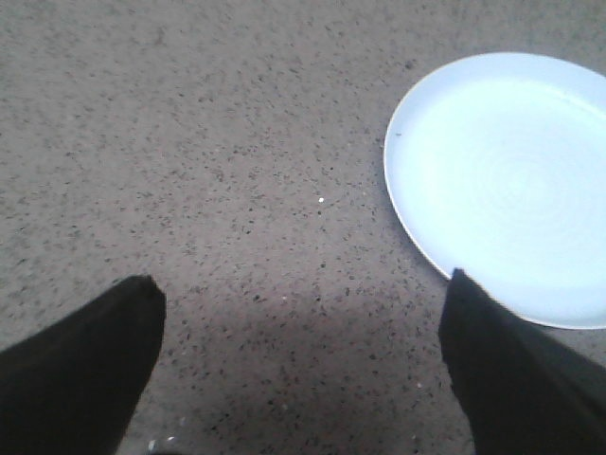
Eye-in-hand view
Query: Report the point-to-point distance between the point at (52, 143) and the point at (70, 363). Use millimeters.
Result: 255
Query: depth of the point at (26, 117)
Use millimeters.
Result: 302
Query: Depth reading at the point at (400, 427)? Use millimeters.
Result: 223
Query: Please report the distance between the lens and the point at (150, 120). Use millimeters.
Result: 303
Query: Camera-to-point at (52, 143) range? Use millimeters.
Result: 293
